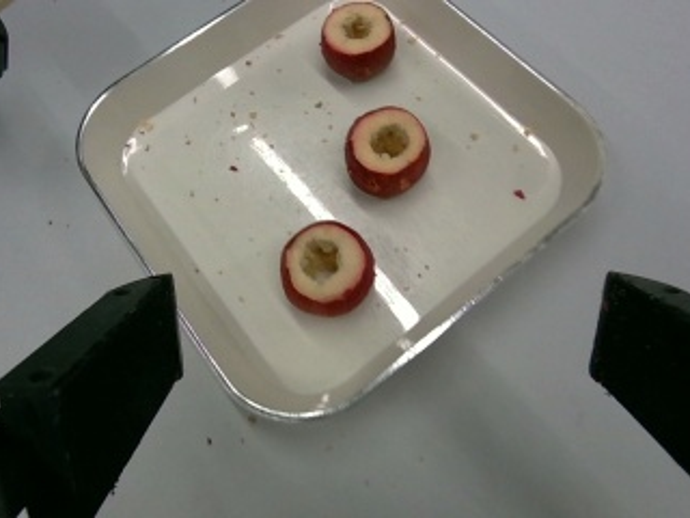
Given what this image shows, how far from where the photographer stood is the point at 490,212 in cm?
16.8

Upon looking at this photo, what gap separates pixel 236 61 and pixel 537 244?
144 mm

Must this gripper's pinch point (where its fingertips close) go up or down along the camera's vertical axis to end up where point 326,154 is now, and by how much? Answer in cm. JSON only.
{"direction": "up", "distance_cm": 4.7}

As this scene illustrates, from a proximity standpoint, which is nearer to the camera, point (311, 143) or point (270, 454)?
point (270, 454)

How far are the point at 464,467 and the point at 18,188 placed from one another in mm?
199

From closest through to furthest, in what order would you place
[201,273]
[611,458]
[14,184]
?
[611,458] → [201,273] → [14,184]

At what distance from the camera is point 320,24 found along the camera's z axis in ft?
0.67

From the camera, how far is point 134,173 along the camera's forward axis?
18.4cm

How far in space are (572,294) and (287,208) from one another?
105 mm

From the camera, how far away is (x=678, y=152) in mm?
175

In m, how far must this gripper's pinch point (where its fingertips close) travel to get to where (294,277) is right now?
0.04

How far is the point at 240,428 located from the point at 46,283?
0.09 metres

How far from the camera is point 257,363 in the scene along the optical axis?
155 mm

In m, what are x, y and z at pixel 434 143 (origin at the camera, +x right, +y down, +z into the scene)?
(0.034, -0.044, 0.179)

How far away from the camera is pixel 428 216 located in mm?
169

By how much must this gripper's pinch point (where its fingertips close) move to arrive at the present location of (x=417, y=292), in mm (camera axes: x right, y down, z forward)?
(17, 5, 48)

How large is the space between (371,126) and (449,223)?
4.4cm

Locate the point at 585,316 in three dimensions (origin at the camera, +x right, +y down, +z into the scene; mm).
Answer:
(81, 19, 157)

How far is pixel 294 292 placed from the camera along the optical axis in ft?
0.47

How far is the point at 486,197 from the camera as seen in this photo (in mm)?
170

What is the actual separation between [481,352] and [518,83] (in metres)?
0.10

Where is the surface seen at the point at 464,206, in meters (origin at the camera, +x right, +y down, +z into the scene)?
(0.043, -0.019, 0.170)

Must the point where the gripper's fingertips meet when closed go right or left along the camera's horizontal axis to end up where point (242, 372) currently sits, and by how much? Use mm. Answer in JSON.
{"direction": "left", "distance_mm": 41}

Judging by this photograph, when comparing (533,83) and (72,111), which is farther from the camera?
(72,111)

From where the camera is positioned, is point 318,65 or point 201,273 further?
point 318,65

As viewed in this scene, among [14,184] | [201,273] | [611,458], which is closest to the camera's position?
[611,458]

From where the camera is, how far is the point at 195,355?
0.530 ft
